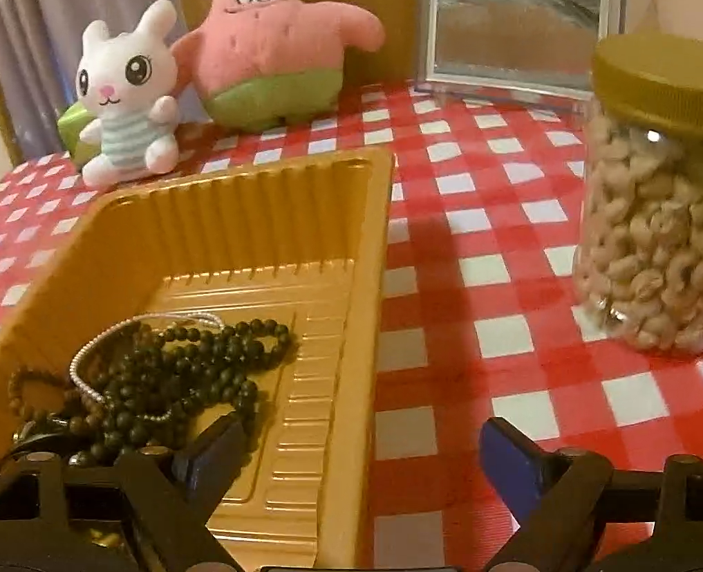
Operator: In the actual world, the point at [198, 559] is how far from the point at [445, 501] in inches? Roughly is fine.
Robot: 6 inches
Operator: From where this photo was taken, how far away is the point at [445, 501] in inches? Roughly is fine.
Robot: 7 inches
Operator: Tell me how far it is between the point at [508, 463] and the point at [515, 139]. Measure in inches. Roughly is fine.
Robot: 14 inches
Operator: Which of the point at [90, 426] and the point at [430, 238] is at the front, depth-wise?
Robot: the point at [90, 426]
